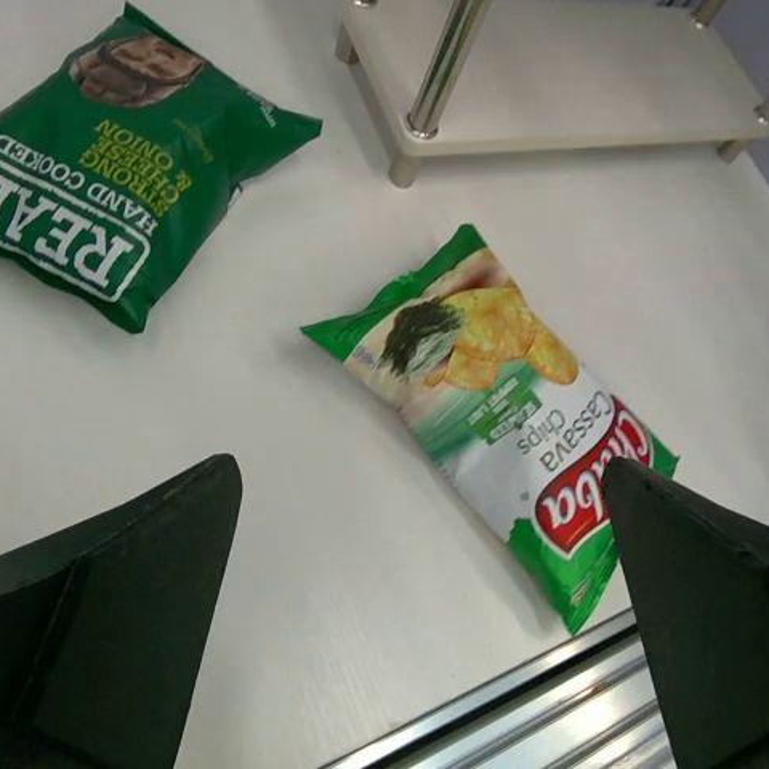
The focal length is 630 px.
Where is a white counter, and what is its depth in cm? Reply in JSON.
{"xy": [273, 481], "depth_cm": 43.2}
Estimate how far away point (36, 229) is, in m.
0.39
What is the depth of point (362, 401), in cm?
48.1
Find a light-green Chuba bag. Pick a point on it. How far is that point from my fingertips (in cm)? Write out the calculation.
Where the fingertips would meet: at (427, 471), depth ~ 14.9 cm
Light-green Chuba bag: at (513, 433), depth ~ 43.0 cm
Forward = object depth - fingertip depth = 43.0 - 14.9 = 28.1 cm
Right of the fingertips ~ 5.6 cm
Down from the fingertips ~ 1.0 cm
Total distance = sqrt(forward**2 + right**2 + down**2) = sqrt(28.1**2 + 5.6**2 + 1.0**2) = 28.7 cm
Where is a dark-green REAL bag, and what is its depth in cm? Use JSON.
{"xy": [64, 177], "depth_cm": 40.2}
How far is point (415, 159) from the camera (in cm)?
54.9
